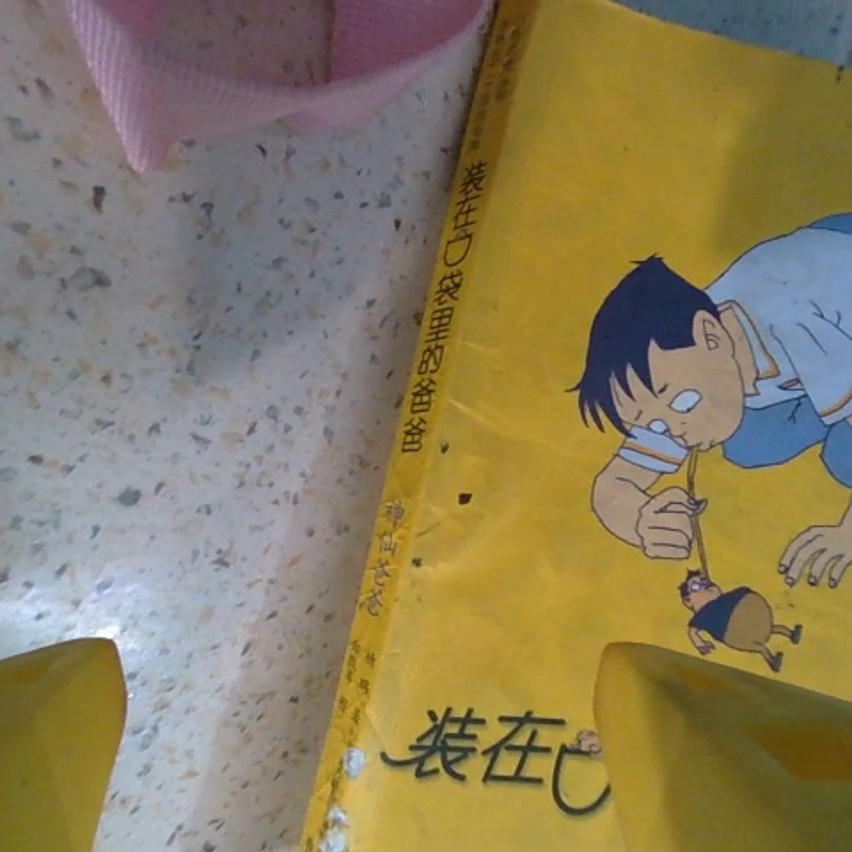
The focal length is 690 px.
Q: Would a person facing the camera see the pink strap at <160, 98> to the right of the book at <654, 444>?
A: Yes.
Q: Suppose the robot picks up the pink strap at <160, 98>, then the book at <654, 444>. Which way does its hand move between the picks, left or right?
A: Right.
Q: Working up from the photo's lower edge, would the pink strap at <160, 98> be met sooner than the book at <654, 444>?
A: No.
